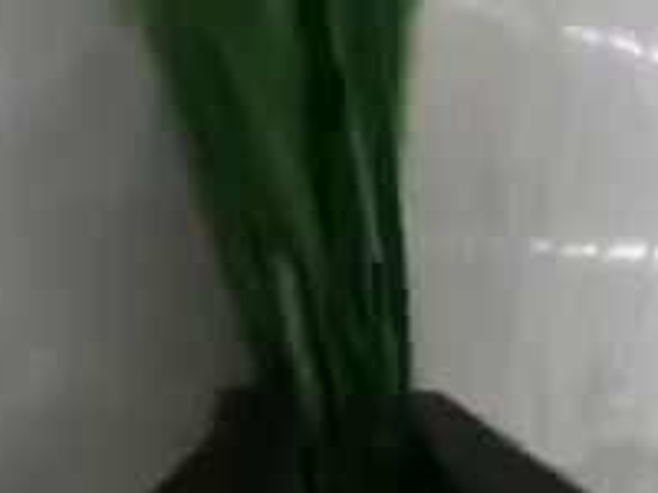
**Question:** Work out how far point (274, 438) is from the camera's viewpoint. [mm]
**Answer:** I'd estimate 92 mm.

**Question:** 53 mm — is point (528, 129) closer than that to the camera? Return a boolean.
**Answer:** false

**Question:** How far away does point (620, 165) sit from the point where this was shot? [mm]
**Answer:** Roughly 112 mm from the viewpoint.

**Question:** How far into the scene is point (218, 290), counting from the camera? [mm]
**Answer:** Around 94 mm.

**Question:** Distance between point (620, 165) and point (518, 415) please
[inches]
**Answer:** About 1.1 in.

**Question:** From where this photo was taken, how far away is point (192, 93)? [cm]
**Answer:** 9.0 cm or so.

